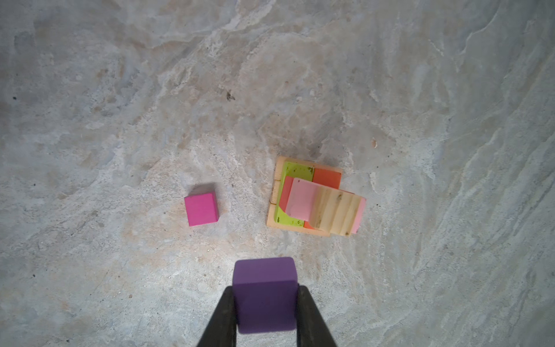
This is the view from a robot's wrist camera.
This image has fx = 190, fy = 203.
Input: Which has less clearance from the photo's bottom edge, the magenta cube at [201, 205] or the purple block at [264, 278]?
Output: The purple block
Input: Treated as a south-up map, would the magenta cube at [201, 205] lie to the south of the purple block at [264, 278]?
Output: Yes
